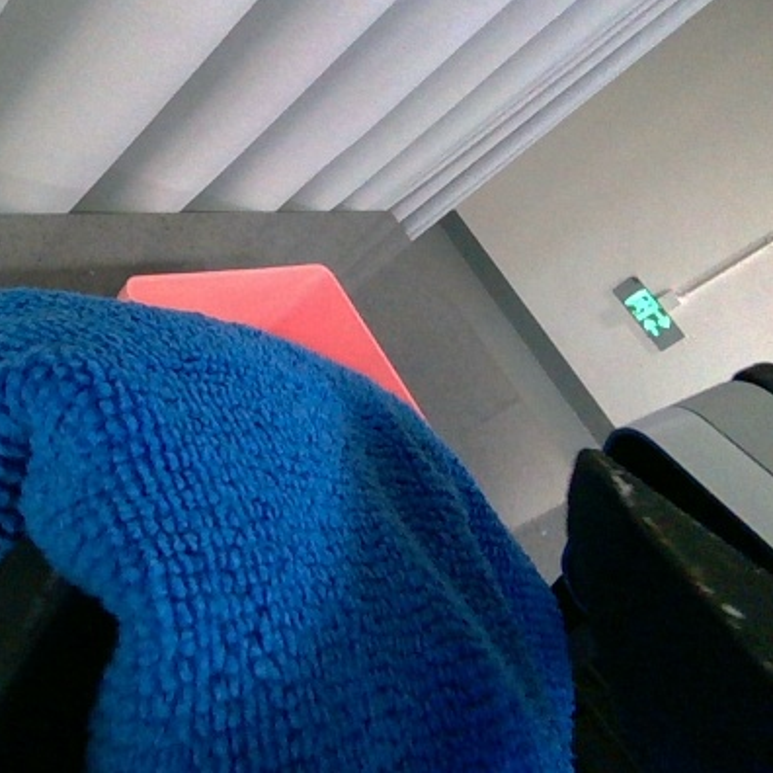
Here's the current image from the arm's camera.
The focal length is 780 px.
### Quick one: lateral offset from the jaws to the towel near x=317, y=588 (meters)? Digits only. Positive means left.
0.005

